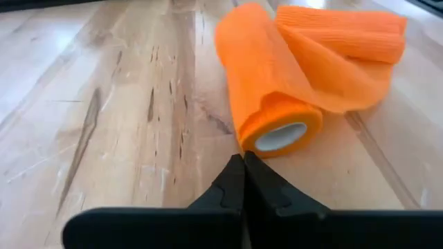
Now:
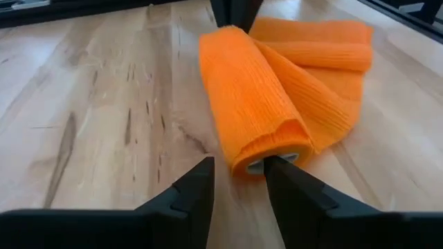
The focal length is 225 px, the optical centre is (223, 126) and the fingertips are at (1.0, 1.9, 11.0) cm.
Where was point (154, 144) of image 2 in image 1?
[176, 122]
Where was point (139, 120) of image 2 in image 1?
[162, 98]
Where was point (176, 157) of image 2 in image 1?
[198, 135]
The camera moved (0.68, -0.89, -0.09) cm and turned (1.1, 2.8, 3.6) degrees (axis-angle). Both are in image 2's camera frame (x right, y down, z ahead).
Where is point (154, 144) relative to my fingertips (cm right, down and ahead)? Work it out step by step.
Match in image 1: (176, 122)
Lens distortion: small
With the camera's turn undone = (176, 122) rotated by (-1.1, -2.8, -3.6) degrees = (164, 130)
Disparity in y = 130 − 144 = -14 px
Pixels from centre = 130 − 126 = 4 px
Depth = (focal length × move down − pixels from centre × move ahead) / disparity = (225 × (-0.89) − 4 × (-0.09)) / (-14) = (-200.25 − (-0.36)) / (-14) = -199.89 / (-14) = 14.3 cm
Right of the camera = (x − centre x) × depth / focal length = (154 − 223) × 14.3 / 225 = -4.4 cm
Down from the camera = (y − centre y) × depth / focal length = (144 − 126) × 14.3 / 225 = 1.1 cm
From the fingertips = (right, down, depth) − fingertips = (-4.4, 1.1, 14.3) − (1.0, 1.9, 11.0) = (-5.4, -0.8, 3.3) cm
Between the fingers? no
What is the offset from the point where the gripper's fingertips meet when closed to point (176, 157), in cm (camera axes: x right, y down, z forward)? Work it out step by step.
Match in image 1: (198, 135)
Lens distortion: small
With the camera's turn undone = (198, 135) rotated by (-1.1, -2.8, -3.6) degrees = (188, 141)
Disparity in y = 141 − 157 = -16 px
Pixels from centre = 141 − 126 = 15 px
Depth = (focal length × move down − pixels from centre × move ahead) / disparity = (225 × (-0.89) − 15 × (-0.09)) / (-16) = (-200.25 − (-1.35)) / (-16) = -198.9 / (-16) = 12.4 cm
Right of the camera = (x − centre x) × depth / focal length = (176 − 223) × 12.4 / 225 = -2.6 cm
Down from the camera = (y − centre y) × depth / focal length = (157 − 126) × 12.4 / 225 = 1.7 cm
From the fingertips = (right, down, depth) − fingertips = (-2.6, 1.7, 12.4) − (1.0, 1.9, 11.0) = (-3.6, -0.2, 1.4) cm
Between the fingers? maybe
